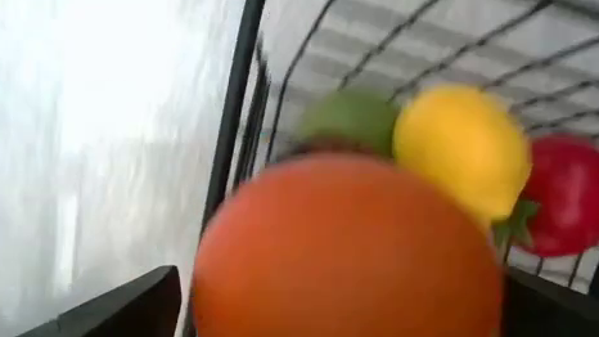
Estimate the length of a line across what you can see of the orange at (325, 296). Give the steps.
Real span ≈ 7.5 cm
Edge pixels: (194, 296), (501, 296)
Span in the image = 501 − 194 = 307 px
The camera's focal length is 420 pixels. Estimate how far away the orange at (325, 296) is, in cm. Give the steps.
Depth = focal length × real span ÷ span in the image = 420 × 7.5 ÷ 307 = 10.3 cm
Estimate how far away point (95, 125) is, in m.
0.222
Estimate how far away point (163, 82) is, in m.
0.223
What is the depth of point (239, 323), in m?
0.100
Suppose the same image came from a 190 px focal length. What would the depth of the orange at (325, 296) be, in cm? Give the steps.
Depth = focal length × real span ÷ span in the image = 190 × 7.5 ÷ 307 = 4.6 cm
